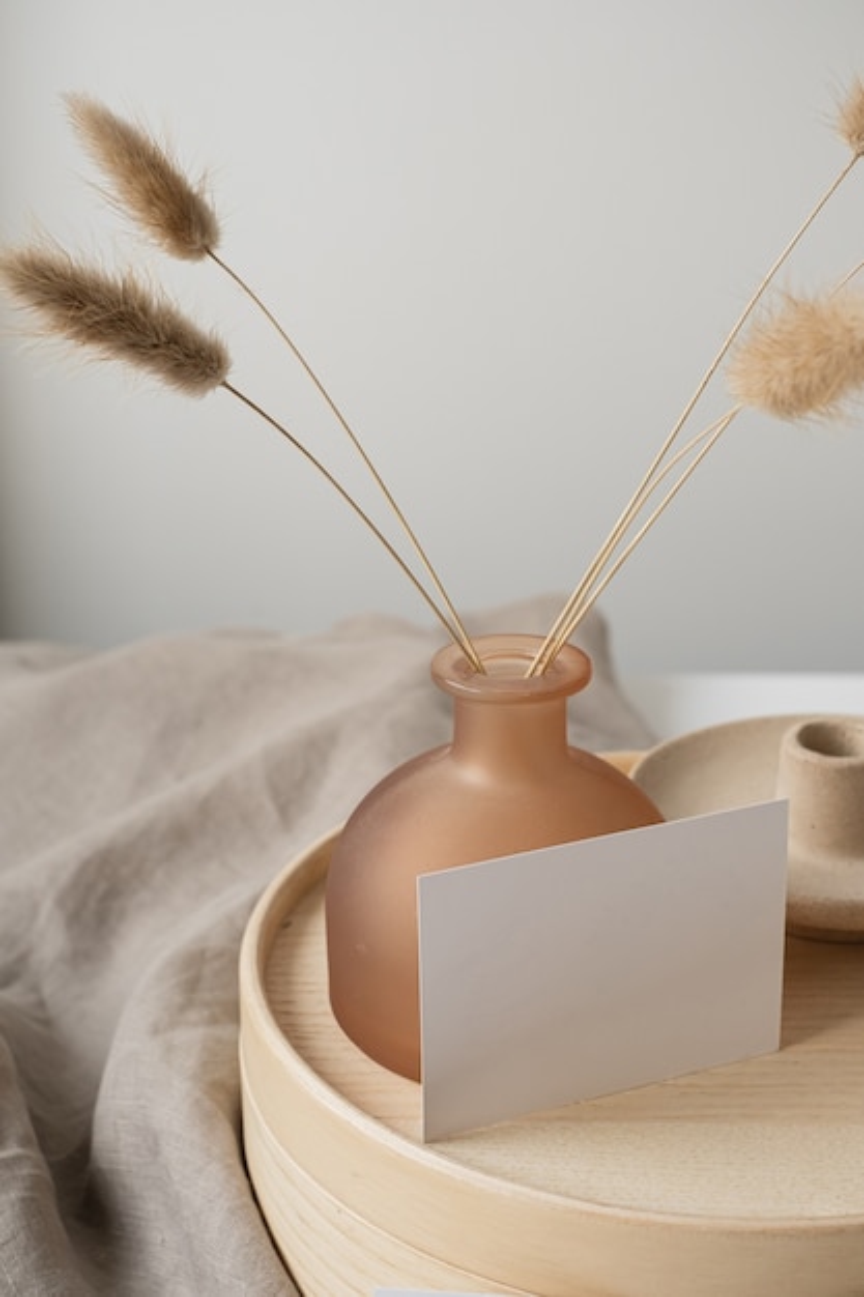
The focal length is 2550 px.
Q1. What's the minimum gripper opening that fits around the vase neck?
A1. Close to 30 mm.

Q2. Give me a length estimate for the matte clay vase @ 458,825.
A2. Probably 93 mm.

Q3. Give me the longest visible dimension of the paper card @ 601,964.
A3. Looks like 81 mm.

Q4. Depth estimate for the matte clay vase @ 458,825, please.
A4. Roughly 541 mm from the viewpoint.

